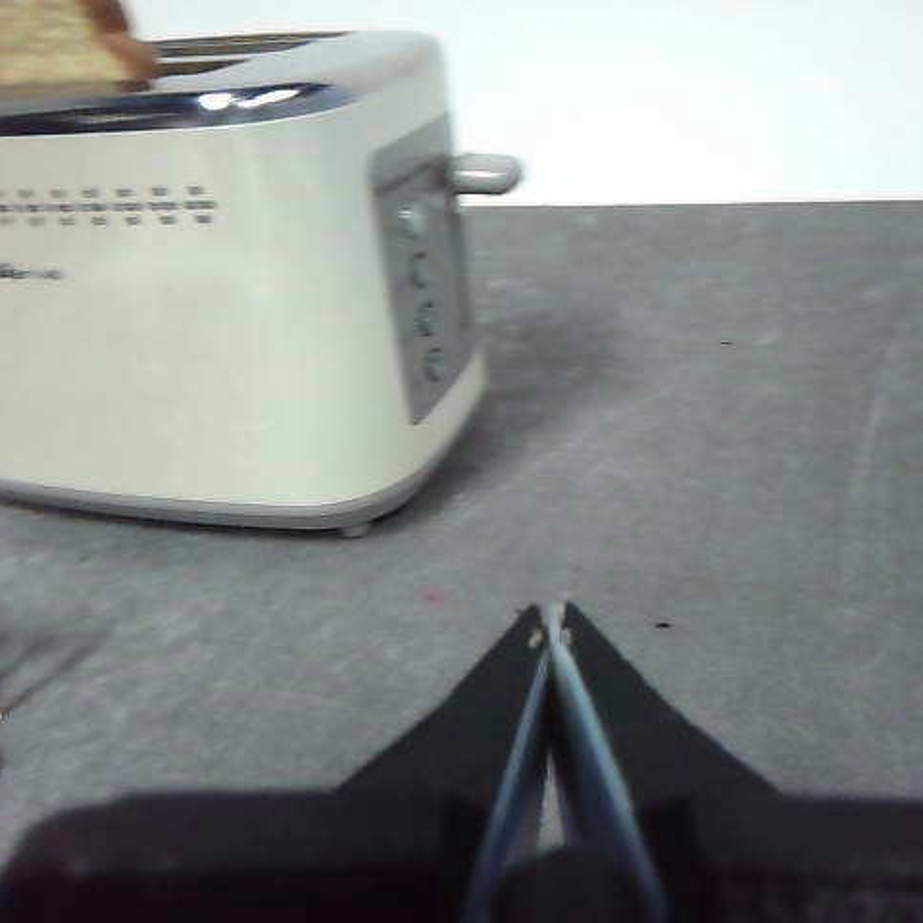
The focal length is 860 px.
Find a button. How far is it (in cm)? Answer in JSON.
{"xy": [483, 174], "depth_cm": 35.2}
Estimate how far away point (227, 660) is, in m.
0.31
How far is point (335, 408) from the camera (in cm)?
33.2
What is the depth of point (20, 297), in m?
0.32
